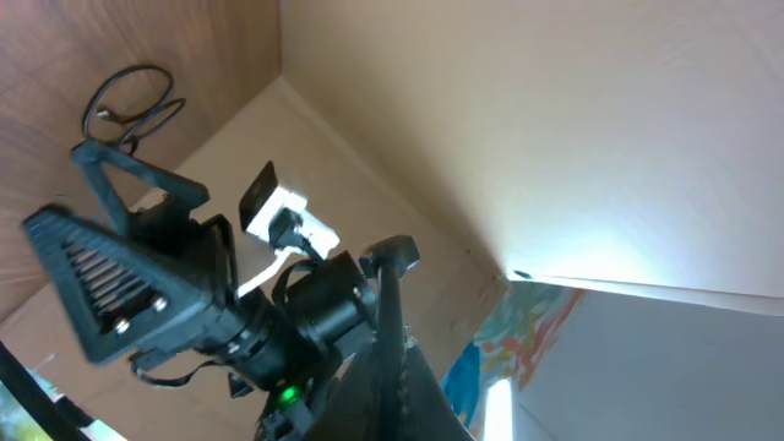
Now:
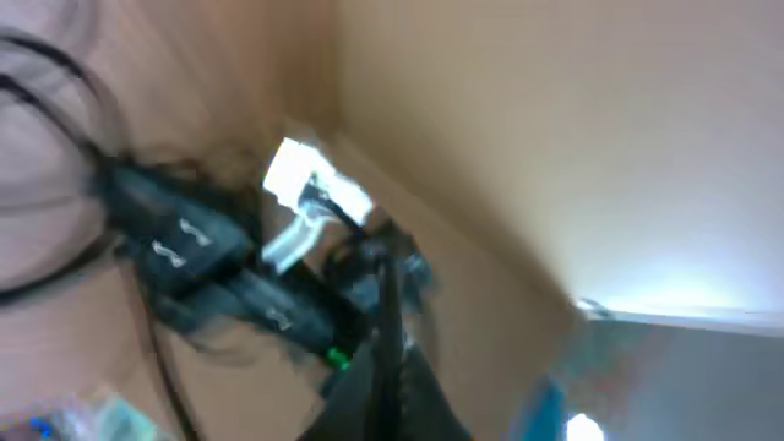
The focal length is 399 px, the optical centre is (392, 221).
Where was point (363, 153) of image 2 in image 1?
[304, 99]
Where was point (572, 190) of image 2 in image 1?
[517, 155]
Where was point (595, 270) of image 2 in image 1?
[529, 239]
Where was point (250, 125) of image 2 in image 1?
[167, 42]
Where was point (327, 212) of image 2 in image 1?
moved
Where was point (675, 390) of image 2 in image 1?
[582, 356]
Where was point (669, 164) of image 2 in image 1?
[616, 133]
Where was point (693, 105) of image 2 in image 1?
[652, 68]
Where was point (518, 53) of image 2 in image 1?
out of view
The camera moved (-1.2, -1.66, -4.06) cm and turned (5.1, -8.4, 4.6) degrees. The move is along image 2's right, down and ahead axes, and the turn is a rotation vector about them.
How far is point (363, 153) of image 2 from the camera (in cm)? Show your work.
Same point in image 1: (304, 99)
Lens distortion: small
Without the rotation = (304, 99) rotated by (-5.1, 8.4, -4.6) degrees = (357, 144)
Shift in y = 144 - 153 = -9 px, too small to triangulate
Depth ~ 101.2 cm
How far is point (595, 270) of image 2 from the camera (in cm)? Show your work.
Same point in image 1: (529, 239)
Lens distortion: small
Without the rotation = (529, 239) rotated by (-5.1, 8.4, -4.6) degrees = (602, 263)
Shift in x = 602 - 595 = 7 px, too small to triangulate
Depth ~ 71.5 cm
